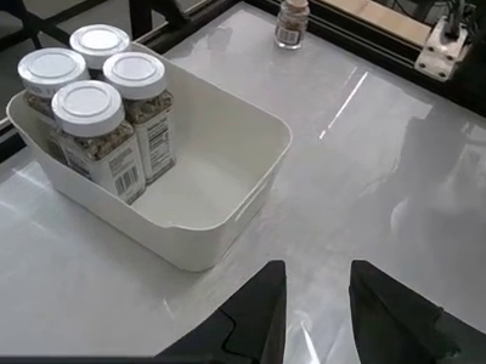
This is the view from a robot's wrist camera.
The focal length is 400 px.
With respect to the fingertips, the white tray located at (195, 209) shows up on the left side of the frame.
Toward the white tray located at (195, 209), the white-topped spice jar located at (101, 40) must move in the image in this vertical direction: down.
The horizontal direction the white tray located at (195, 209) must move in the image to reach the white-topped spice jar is left.
